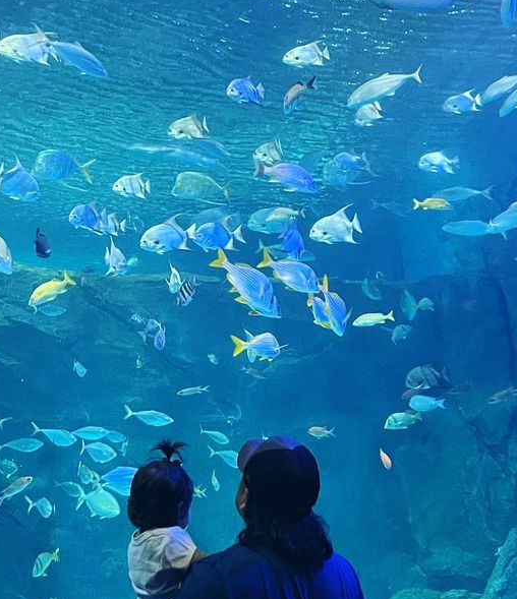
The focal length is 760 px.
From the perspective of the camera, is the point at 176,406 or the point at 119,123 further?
the point at 176,406

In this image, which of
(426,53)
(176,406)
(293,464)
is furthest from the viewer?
(176,406)

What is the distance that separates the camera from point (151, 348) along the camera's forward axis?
1485 centimetres

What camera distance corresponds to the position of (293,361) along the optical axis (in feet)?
51.4

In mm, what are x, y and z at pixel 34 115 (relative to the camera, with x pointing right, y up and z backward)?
(-3645, 3000, -12140)

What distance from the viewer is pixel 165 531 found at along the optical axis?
2.11 metres

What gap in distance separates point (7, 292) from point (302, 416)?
6541 mm

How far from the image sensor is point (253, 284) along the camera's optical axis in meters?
5.98

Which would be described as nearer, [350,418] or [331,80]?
[331,80]

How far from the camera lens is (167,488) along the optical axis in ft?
7.00

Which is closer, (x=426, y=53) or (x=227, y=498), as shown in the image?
(x=426, y=53)

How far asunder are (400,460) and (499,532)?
236cm

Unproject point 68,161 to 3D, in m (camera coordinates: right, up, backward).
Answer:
(-1.80, 1.32, -7.13)

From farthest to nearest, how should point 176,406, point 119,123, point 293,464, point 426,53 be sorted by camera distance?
point 176,406 → point 119,123 → point 426,53 → point 293,464

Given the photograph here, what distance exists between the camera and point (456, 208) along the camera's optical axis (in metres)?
16.7

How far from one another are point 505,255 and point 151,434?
8083 millimetres

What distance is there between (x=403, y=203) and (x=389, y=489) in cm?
623

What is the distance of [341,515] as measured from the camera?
1584 cm

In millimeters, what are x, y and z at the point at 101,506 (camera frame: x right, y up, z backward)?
(-1906, -2497, -9335)

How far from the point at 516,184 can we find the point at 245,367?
620 cm

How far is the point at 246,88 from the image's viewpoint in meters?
5.87

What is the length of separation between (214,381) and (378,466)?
376 centimetres

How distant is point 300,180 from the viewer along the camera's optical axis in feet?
21.3
